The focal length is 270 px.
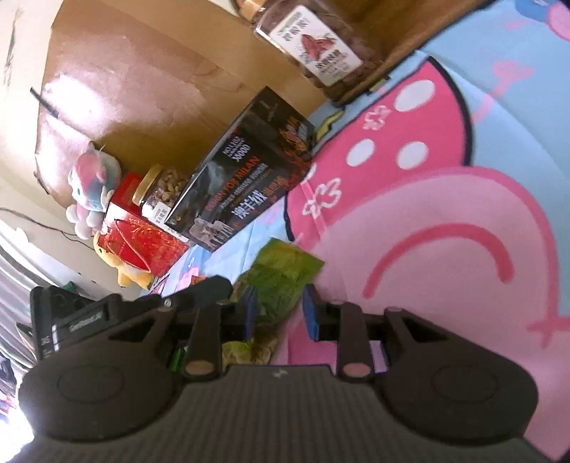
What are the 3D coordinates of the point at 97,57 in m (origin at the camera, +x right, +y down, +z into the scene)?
(-0.333, -0.312, 0.319)

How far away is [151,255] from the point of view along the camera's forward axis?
0.537m

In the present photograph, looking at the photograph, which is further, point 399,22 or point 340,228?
point 399,22

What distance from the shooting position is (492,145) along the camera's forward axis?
0.096m

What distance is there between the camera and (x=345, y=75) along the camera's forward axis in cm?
25.3

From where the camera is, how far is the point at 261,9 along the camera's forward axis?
0.216 m

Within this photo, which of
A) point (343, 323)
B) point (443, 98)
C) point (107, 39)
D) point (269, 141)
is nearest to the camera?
point (343, 323)

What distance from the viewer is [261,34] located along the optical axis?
243 millimetres

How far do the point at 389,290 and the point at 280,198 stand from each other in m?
0.174

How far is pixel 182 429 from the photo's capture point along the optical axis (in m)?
0.037

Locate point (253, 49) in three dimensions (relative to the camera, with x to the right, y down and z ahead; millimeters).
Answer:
(-41, -273, 335)

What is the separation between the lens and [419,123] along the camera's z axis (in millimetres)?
149

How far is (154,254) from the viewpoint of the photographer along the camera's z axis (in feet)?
1.754

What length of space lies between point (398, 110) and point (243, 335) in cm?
18.7

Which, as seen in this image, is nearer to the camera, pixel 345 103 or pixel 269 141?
pixel 269 141

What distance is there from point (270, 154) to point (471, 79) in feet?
0.591

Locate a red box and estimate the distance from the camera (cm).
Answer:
(143,242), 50.6 cm

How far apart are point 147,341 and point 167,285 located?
0.480m
